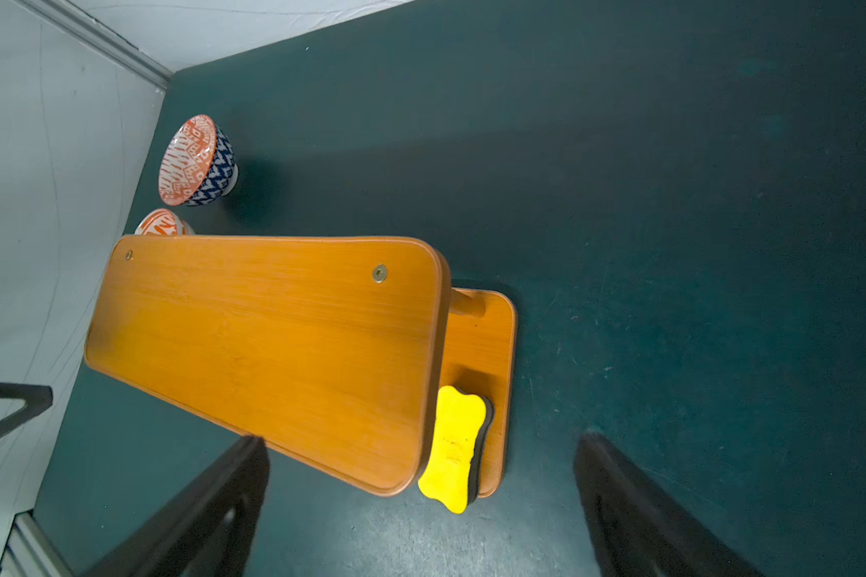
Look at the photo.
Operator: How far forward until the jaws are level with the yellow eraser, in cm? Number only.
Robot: 9.6
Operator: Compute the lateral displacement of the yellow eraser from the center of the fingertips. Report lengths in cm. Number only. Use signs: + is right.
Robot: +2.5
